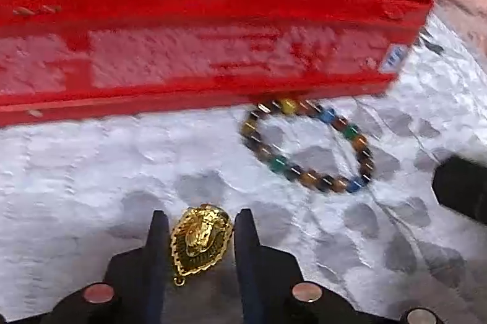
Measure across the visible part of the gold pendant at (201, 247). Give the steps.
Real size: about 2.4 cm
Endpoints: (201, 204), (201, 273)
Size in the image = 273 - 204 = 69 px
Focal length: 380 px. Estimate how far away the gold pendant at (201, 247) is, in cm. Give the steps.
Distance from the camera = focal length * real size / size in the image = 380 * 2.4 / 69 = 13.2 cm
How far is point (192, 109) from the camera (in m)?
0.185
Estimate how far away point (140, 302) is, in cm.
7.8
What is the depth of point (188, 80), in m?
0.169
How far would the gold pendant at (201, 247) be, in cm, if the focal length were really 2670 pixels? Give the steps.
Distance from the camera = focal length * real size / size in the image = 2670 * 2.4 / 69 = 92.9 cm
